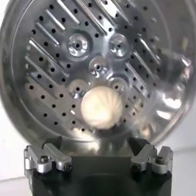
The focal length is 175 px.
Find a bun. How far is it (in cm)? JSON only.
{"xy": [101, 107], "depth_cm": 28.7}
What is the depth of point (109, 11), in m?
0.281
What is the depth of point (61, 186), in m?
0.127
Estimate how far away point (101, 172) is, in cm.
14.4
